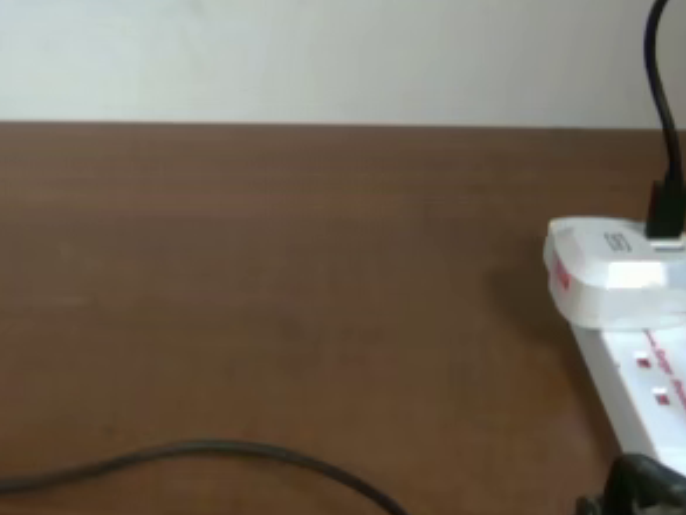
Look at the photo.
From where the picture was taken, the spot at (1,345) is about 15 inches away.
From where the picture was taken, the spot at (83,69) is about 23 inches away.
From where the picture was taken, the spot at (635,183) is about 22 inches away.
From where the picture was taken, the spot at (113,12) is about 22 inches away.
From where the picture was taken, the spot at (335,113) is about 25 inches away.
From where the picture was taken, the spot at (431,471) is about 13 inches away.
